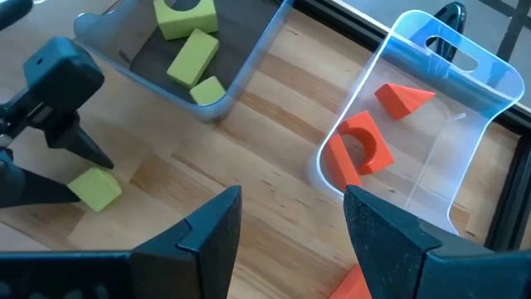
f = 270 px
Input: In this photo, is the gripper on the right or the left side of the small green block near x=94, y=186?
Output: Right
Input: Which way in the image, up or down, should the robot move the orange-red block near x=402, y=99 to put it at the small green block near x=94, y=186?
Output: Down
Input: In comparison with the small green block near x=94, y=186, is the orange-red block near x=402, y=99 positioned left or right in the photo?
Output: Right
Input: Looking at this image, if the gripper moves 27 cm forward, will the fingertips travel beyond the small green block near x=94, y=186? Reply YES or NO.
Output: YES
